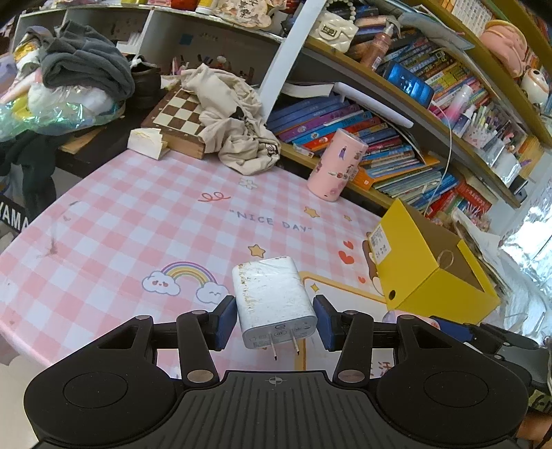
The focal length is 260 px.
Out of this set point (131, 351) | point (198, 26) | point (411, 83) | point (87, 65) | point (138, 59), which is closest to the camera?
point (131, 351)

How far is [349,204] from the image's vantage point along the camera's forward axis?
66.0 centimetres

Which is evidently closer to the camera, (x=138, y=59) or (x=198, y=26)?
(x=138, y=59)

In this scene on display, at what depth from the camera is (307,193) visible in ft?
1.942

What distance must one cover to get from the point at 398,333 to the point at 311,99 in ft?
2.195

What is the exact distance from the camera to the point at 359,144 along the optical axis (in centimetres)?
51.9

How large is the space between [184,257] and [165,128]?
30.2 cm

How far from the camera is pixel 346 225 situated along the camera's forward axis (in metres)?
0.558

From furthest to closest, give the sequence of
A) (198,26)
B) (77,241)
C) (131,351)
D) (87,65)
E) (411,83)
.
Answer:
(198,26) → (411,83) → (87,65) → (77,241) → (131,351)

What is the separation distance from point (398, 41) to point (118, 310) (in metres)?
0.807

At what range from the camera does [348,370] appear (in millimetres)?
63

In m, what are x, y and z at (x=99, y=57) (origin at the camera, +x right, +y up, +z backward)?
(-0.303, 0.308, -0.276)

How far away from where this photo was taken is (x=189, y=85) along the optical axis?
422mm

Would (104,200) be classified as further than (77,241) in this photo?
Yes

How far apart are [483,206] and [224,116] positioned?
3.044 ft

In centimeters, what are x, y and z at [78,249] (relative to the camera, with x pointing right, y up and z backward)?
(-22.9, -1.2, -23.2)

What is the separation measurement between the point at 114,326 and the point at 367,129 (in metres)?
0.720

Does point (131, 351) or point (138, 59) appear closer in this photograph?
point (131, 351)

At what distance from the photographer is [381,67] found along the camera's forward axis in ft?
1.741

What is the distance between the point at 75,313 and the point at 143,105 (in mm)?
457

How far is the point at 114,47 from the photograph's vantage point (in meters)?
0.316

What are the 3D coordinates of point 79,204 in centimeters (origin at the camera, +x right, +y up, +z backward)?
(-27.1, 4.7, -27.5)

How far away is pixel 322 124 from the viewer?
649mm
